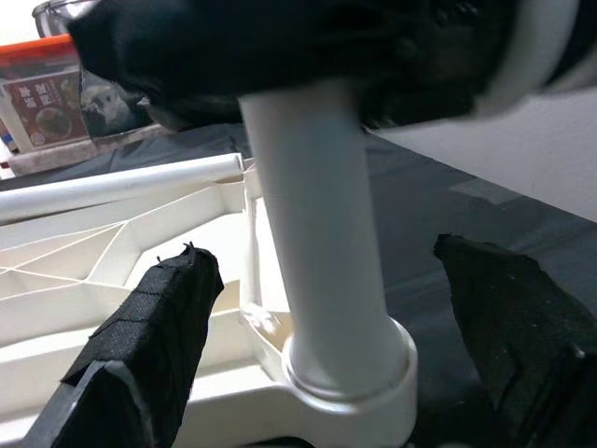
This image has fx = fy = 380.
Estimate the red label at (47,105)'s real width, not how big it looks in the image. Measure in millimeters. I'd put it at 158 mm.
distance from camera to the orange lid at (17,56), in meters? The camera is 0.973 m from the orange lid at (17,56).
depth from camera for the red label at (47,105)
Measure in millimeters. 1014 mm or so.
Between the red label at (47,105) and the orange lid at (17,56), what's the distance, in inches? Roughly 5.0 in.
